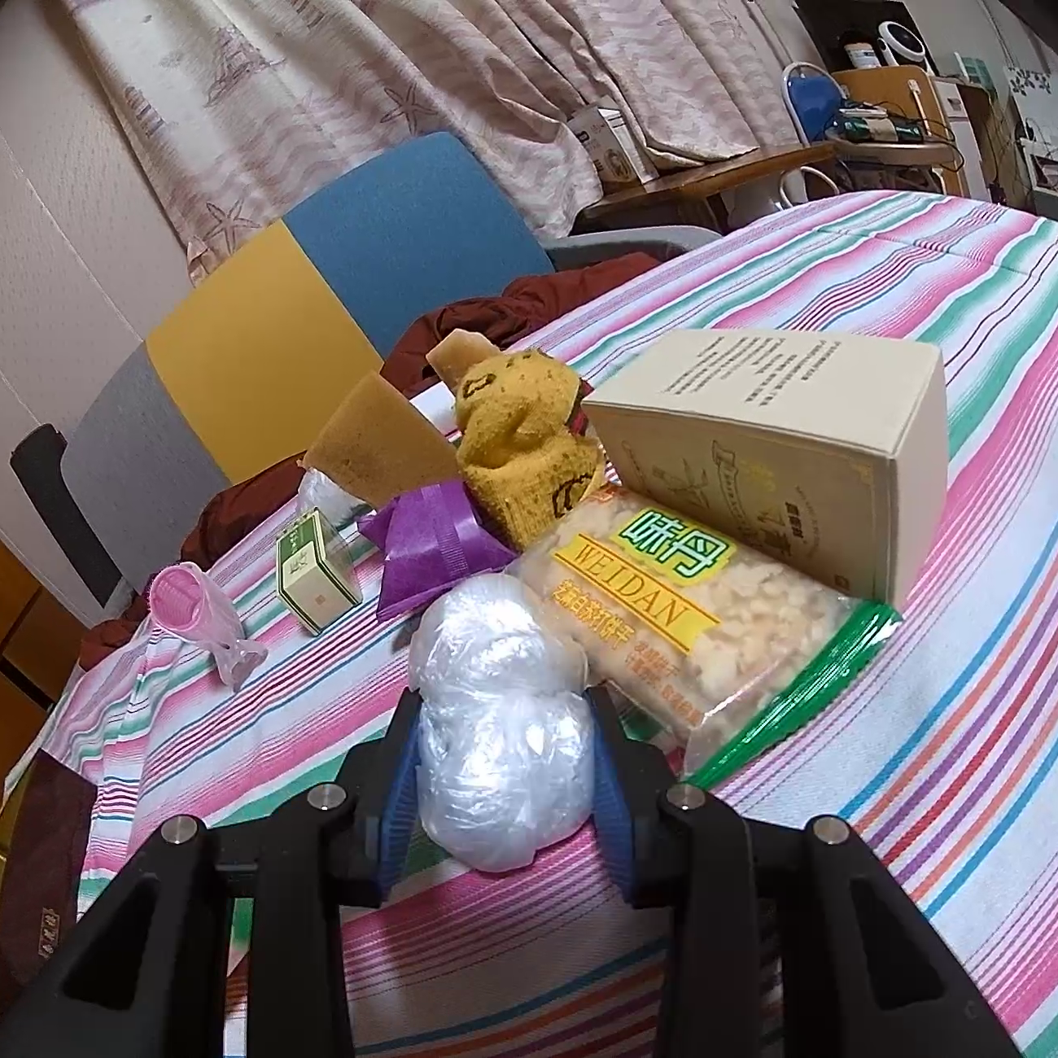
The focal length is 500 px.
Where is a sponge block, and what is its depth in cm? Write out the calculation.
Location: (375, 448)
Endpoints: (353, 496), (422, 414)
Span in the image = sqrt((422 - 353)**2 + (496 - 414)**2) = 107 px
Real span ~ 4.7 cm
Depth = focal length * real span / span in the image = 500 * 4.7 / 107 = 22.0 cm
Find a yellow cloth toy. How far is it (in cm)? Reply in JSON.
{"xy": [522, 440], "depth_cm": 17.6}
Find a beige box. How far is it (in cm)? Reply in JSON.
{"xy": [782, 440], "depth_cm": 8.9}
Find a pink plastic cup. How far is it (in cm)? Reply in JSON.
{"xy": [196, 611], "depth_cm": 20.9}
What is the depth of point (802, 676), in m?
0.090
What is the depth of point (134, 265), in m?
0.800
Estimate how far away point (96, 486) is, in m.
0.836
